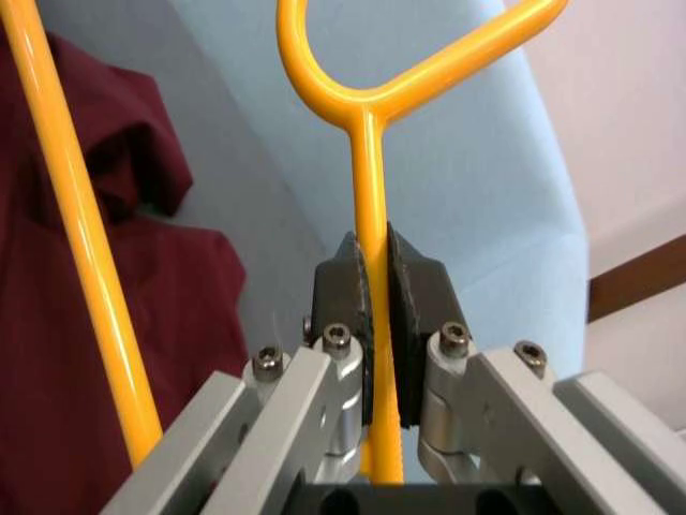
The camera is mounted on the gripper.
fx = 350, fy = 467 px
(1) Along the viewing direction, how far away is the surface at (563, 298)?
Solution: 45.3 centimeters
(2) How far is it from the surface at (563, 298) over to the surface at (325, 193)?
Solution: 36.1 centimeters
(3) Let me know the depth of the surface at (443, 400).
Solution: 8.6 centimeters
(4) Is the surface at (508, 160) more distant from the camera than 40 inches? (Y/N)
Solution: N
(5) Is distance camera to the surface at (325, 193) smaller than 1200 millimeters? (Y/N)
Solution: Y
